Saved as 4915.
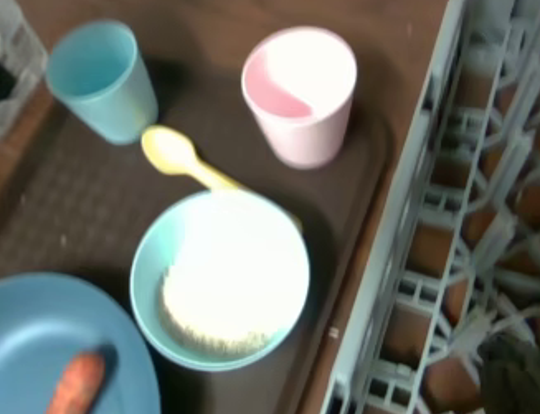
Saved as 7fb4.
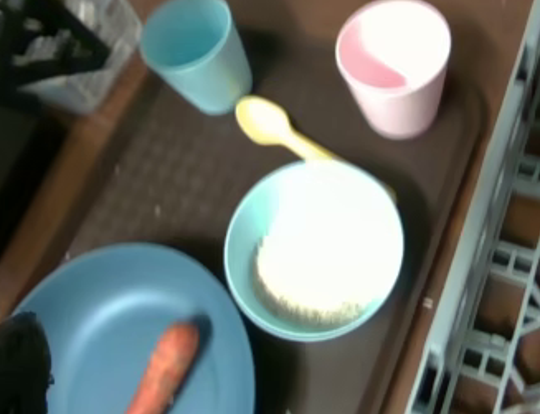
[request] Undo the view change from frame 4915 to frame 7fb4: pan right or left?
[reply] right
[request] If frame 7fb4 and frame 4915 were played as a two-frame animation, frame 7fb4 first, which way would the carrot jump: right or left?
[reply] left
